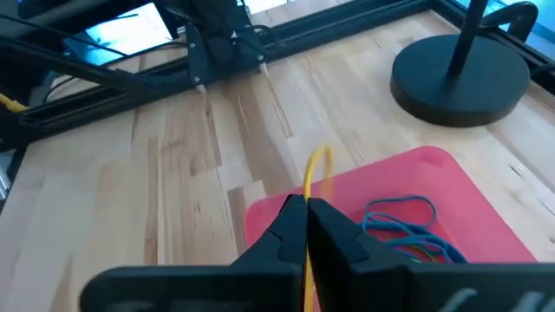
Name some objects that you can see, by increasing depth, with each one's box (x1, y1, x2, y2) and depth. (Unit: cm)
- blue cable: [361, 195, 467, 263]; 25.1 cm
- pink plastic tray: [244, 146, 536, 263]; 25.3 cm
- black round stand base: [390, 35, 531, 127]; 33.9 cm
- black metal frame: [0, 0, 555, 151]; 46.8 cm

